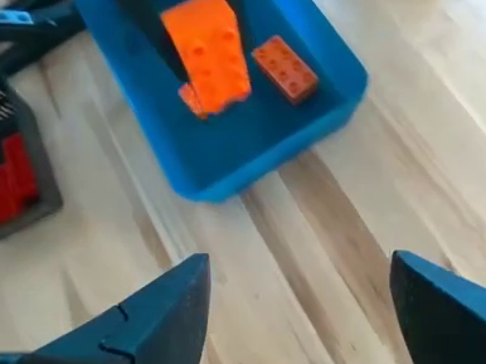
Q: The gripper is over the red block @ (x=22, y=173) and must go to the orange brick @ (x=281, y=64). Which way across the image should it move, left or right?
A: right
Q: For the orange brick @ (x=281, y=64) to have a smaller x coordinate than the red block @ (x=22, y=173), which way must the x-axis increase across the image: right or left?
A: left
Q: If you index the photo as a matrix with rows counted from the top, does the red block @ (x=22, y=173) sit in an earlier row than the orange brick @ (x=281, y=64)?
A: no
